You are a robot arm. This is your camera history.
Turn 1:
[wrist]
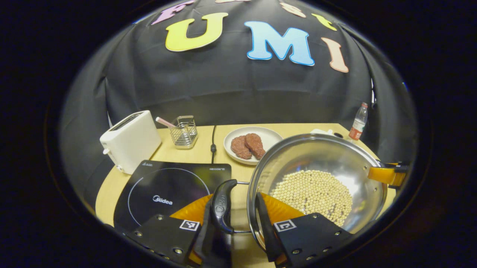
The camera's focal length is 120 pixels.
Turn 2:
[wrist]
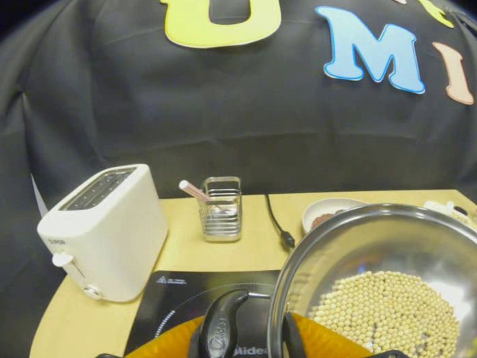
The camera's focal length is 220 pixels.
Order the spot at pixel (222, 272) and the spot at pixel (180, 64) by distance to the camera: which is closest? The spot at pixel (222, 272)
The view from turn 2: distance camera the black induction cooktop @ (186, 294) 24.2 centimetres
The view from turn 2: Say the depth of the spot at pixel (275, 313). 10.9 centimetres
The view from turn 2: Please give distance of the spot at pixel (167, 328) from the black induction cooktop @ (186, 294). 6.1 centimetres
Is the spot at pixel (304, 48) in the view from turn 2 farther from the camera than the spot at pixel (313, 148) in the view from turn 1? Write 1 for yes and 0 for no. 1
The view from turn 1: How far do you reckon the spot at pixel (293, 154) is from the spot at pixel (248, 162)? 15.2 centimetres
